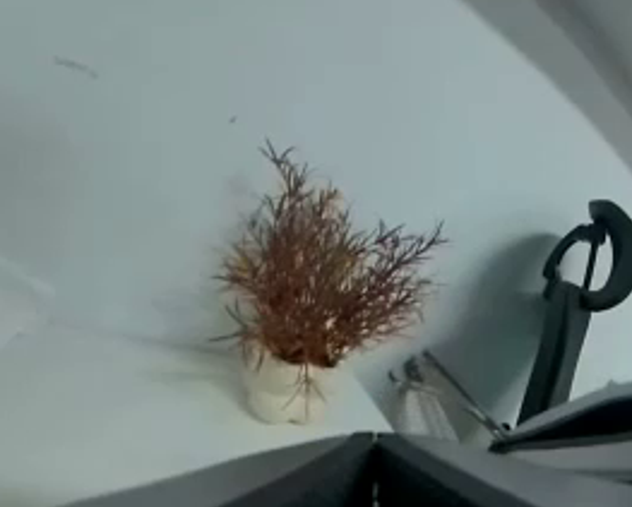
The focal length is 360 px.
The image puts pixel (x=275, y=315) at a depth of 0.359 meters.
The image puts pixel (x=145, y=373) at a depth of 0.378 meters.
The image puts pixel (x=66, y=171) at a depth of 0.347 meters.
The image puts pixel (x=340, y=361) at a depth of 0.383 meters.
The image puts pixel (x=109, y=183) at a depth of 0.365 meters.
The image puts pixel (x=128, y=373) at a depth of 0.366 meters.
